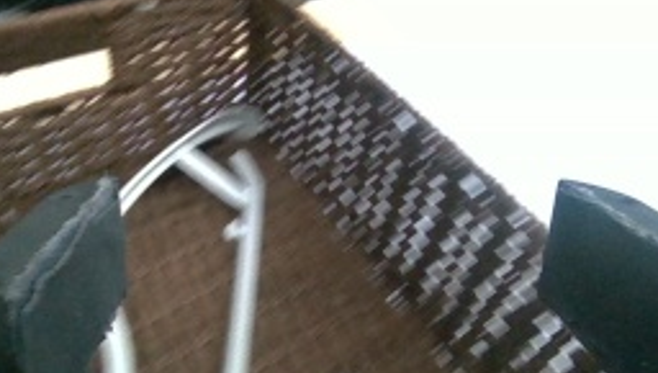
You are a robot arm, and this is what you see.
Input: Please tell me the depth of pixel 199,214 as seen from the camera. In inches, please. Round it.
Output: about 14 inches
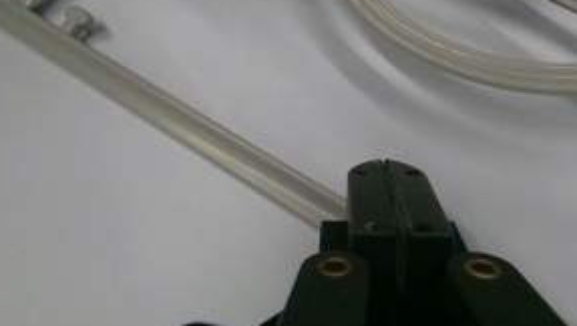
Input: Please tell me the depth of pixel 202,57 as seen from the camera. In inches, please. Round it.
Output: about 6 inches
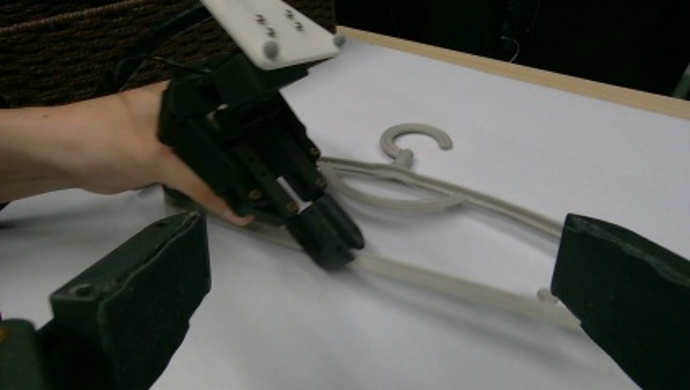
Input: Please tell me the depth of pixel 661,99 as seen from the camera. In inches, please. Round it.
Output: about 15 inches
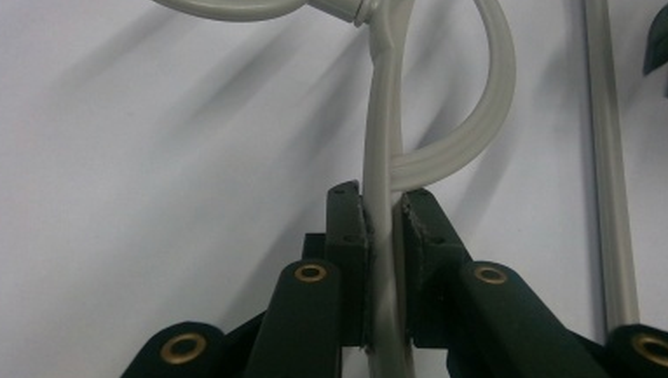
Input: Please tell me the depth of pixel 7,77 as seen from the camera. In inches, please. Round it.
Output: about 7 inches
